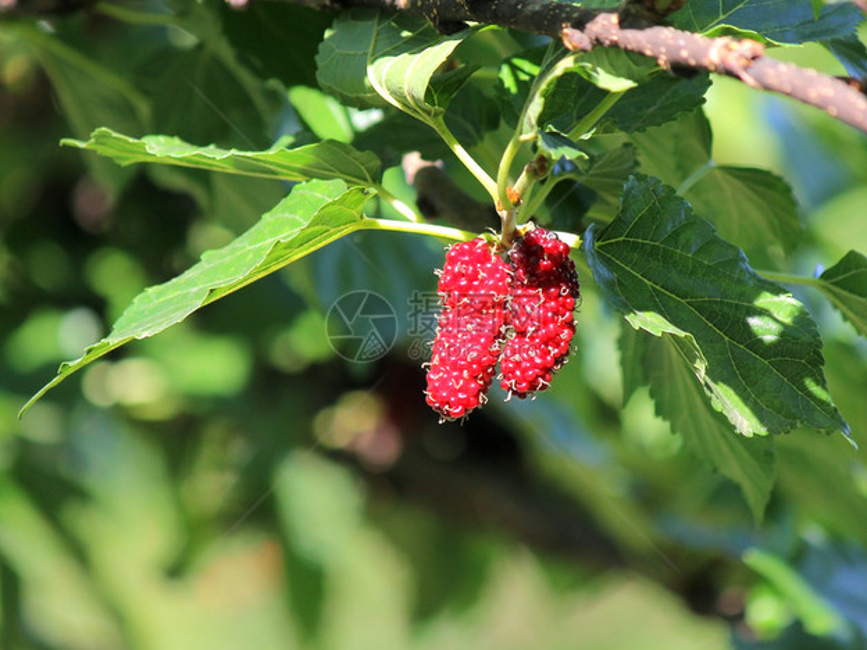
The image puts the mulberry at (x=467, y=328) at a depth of 0.25 m.
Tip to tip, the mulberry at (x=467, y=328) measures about 0.03 m.
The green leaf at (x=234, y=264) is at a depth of 0.24 m.
